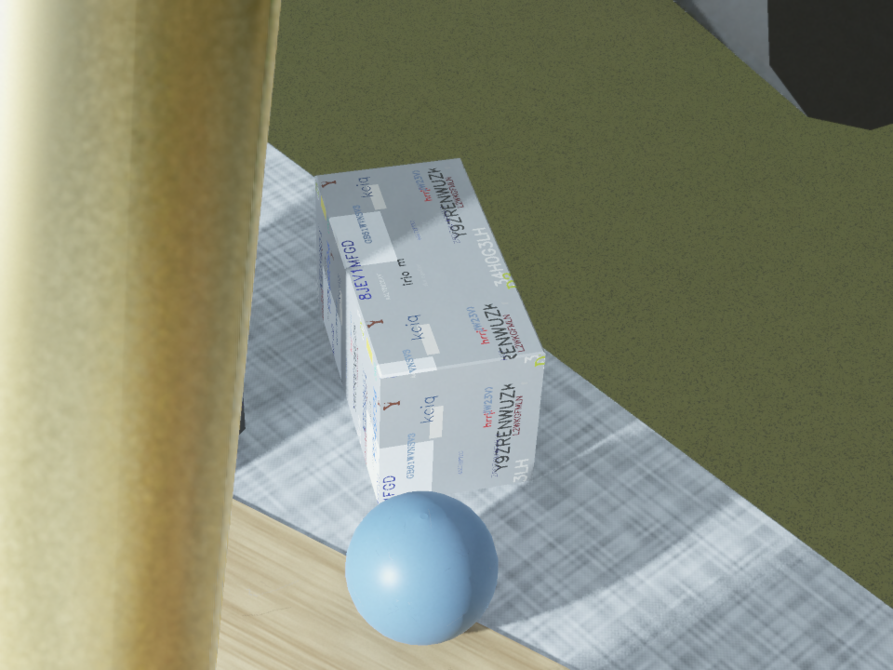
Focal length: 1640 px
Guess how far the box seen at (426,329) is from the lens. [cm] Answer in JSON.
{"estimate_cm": 64.1}
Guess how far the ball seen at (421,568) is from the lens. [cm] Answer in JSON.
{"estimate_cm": 58.0}
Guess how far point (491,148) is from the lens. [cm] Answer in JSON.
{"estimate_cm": 200.4}
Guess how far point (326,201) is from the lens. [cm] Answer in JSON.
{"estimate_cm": 69.9}
